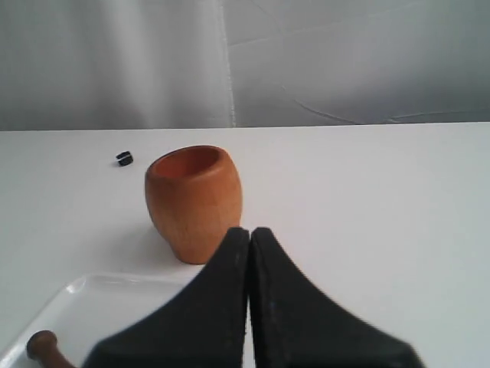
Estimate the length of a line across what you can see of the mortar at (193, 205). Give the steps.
Real size ≈ 10.2 cm
Edges: (150, 217), (242, 192)
Size in pixels = sqrt((242 - 150)^2 + (217 - 192)^2) = 95 px
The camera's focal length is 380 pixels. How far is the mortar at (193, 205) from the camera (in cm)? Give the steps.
Distance = focal length * real size / size in pixels = 380 * 10.2 / 95 = 40.8 cm
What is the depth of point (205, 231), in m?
0.40
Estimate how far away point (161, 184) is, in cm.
38.2
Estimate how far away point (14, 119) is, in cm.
108.6
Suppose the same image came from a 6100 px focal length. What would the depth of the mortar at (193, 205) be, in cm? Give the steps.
Distance = focal length * real size / size in pixels = 6100 * 10.2 / 95 = 654.9 cm
